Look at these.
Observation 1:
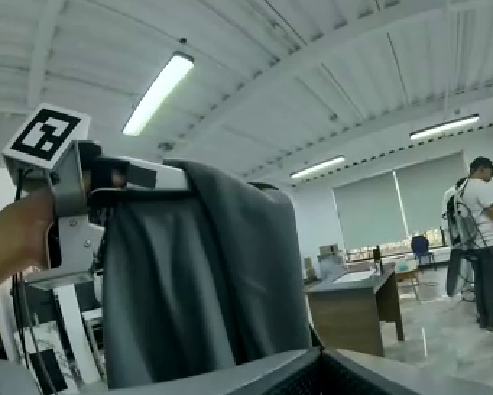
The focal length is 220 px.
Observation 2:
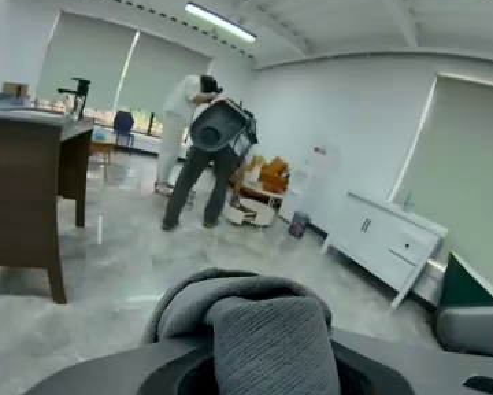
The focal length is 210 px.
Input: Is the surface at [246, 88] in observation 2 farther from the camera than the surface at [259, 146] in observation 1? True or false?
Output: True
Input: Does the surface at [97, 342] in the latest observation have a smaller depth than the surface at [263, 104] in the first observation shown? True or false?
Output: True
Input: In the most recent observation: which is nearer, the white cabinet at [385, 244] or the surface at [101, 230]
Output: surface at [101, 230]
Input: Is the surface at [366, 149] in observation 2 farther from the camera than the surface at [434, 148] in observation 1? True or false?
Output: False
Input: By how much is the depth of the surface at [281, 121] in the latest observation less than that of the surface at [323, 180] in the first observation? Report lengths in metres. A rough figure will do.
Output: 1.3
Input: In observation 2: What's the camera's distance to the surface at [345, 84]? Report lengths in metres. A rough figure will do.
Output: 2.8
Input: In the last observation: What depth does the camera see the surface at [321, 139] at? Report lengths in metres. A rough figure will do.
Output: 2.8
